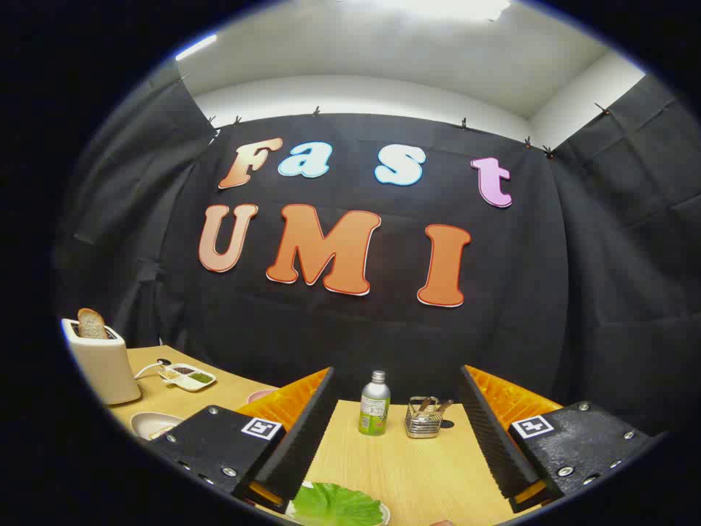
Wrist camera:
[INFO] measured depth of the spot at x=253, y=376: 796 mm.
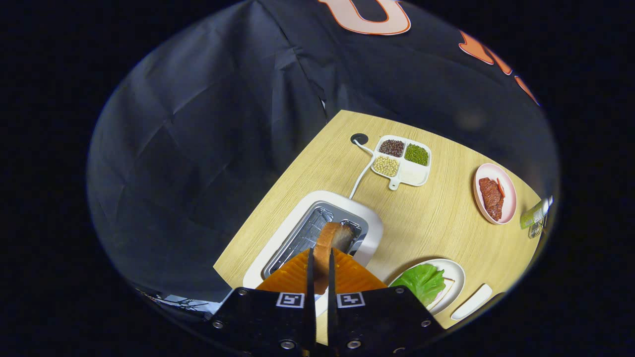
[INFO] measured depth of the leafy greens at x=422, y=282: 219 mm.
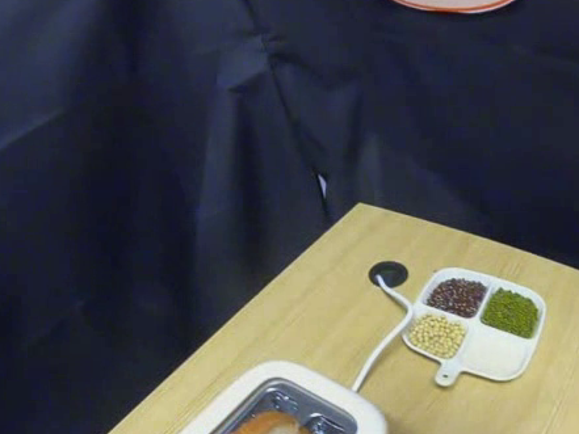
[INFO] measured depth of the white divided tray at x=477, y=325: 476 mm.
